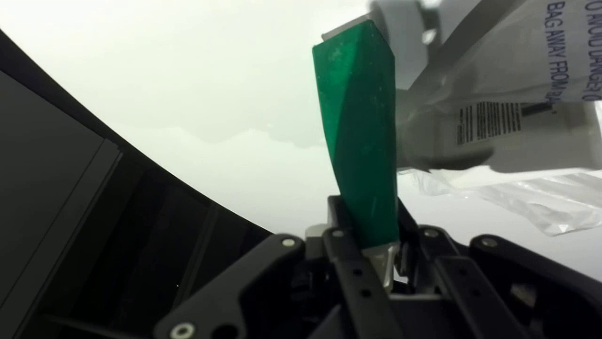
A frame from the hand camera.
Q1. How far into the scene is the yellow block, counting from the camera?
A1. no yellow block visible

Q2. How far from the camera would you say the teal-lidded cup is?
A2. teal-lidded cup not found

